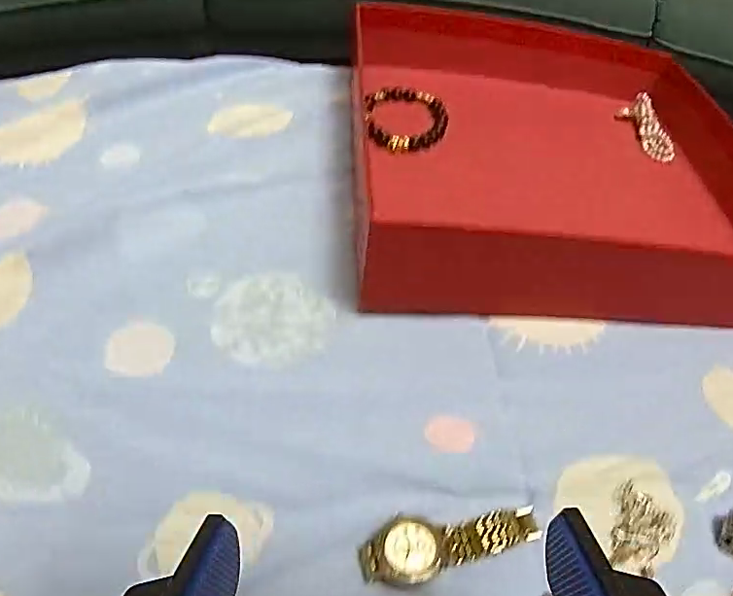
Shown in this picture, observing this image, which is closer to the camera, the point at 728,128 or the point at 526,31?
the point at 728,128

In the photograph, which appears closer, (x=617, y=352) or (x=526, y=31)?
(x=617, y=352)

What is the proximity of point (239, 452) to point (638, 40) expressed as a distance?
3.077ft

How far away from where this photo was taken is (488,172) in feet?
1.081

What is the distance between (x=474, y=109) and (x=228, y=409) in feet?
0.863

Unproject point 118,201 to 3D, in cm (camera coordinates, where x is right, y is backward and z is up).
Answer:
(-12.7, -28.9, 5.2)

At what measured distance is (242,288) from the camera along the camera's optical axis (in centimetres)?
25.4

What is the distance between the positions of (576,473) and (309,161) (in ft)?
0.689

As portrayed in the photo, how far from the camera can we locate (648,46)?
85.9cm

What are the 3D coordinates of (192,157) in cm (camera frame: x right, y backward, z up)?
(-9.6, -31.9, 7.9)

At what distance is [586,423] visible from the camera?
0.722 ft

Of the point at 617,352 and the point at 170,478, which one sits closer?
the point at 170,478

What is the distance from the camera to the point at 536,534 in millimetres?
187

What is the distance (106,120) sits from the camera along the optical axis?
341 millimetres

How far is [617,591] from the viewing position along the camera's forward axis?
0.081 meters

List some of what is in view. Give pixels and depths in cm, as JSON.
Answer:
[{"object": "gold watch", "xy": [446, 543], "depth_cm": 17.8}]

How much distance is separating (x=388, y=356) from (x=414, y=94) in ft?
0.685

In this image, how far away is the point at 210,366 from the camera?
8.87 inches
